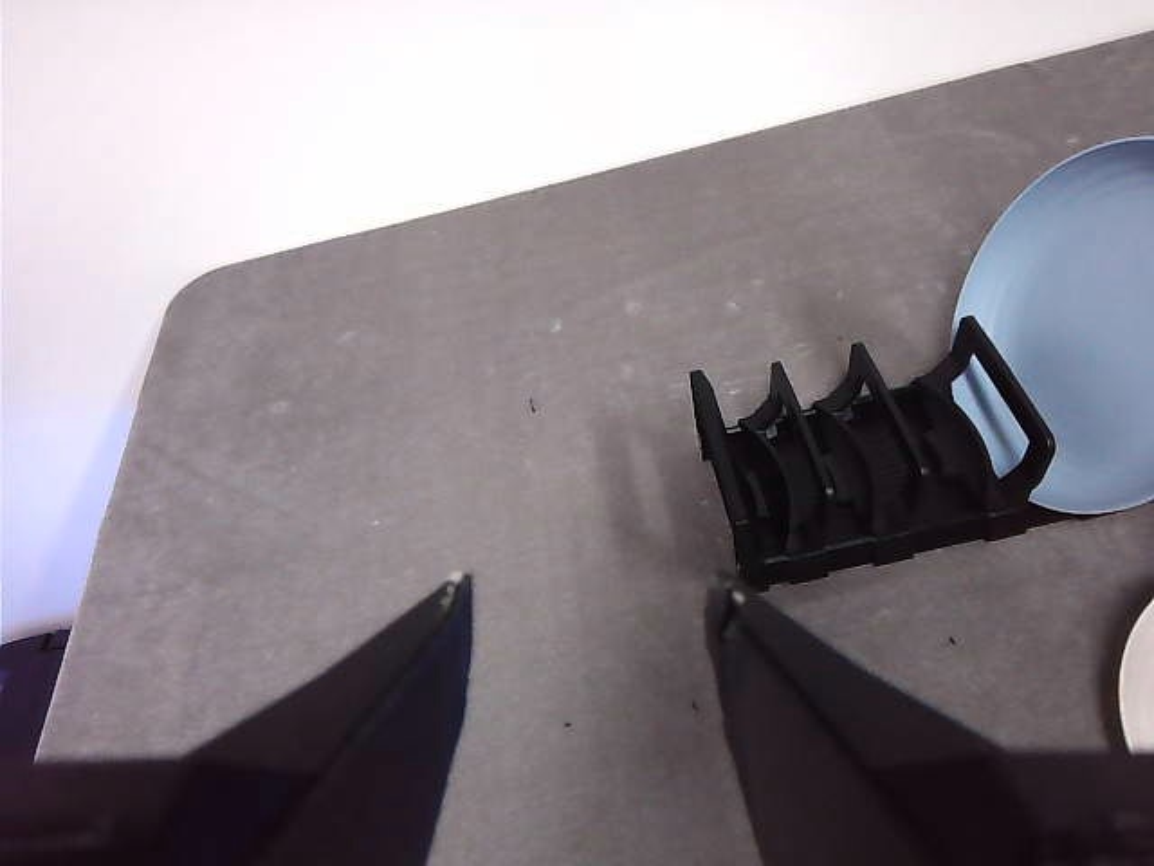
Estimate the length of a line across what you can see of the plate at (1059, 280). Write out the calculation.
Physical size ~ 19.9 cm
Opposite edges: (1053, 168), (1053, 507)
Size in pixels = 507 - 168 = 339 px
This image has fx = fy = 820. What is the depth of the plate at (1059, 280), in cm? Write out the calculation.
Distance = focal length * physical size / size in pixels = 820 * 19.9 / 339 = 48.1 cm
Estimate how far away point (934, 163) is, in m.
0.73
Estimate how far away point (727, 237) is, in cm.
72.0
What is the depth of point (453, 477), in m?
0.61
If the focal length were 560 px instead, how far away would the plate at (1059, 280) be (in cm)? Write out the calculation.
Distance = focal length * physical size / size in pixels = 560 * 19.9 / 339 = 32.9 cm
